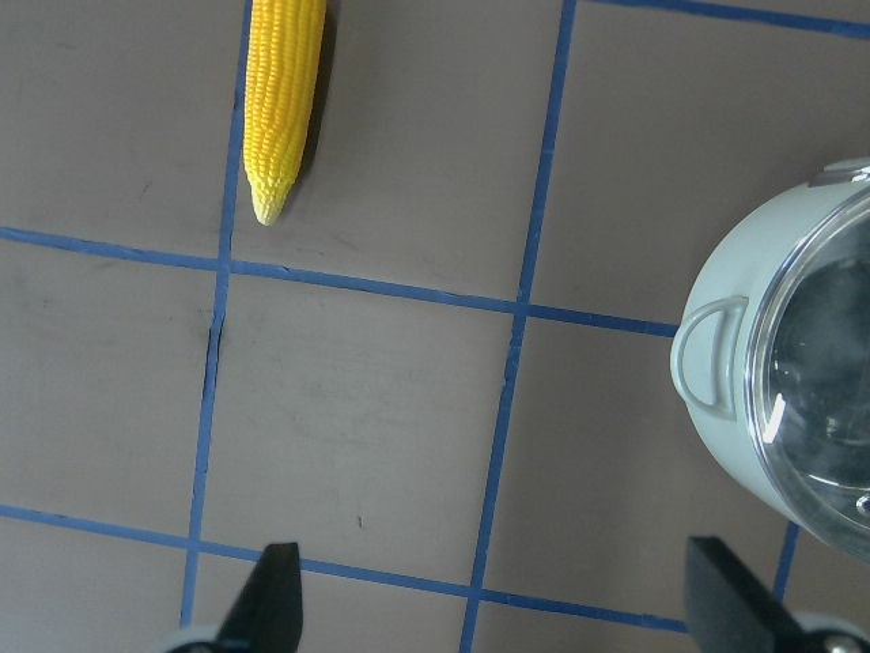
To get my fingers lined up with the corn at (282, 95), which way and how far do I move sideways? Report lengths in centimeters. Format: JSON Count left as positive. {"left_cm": 12.3}
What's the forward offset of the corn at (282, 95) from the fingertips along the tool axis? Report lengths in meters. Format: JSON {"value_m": 0.306}
